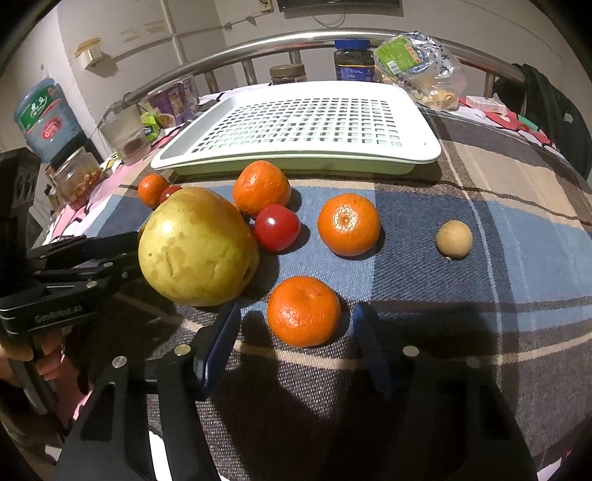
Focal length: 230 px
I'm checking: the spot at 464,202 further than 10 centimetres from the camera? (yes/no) yes
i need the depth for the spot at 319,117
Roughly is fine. 27 centimetres
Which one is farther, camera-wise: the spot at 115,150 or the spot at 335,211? the spot at 115,150
